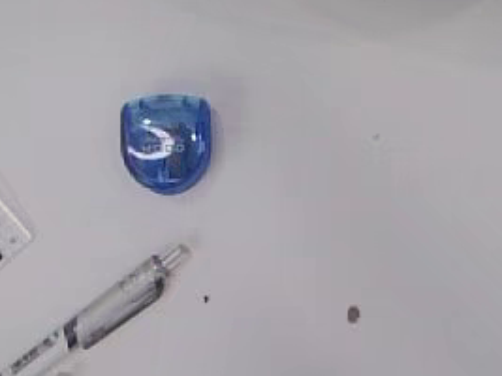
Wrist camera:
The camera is 38.3 cm above the table.
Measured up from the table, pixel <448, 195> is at 0.0 cm.
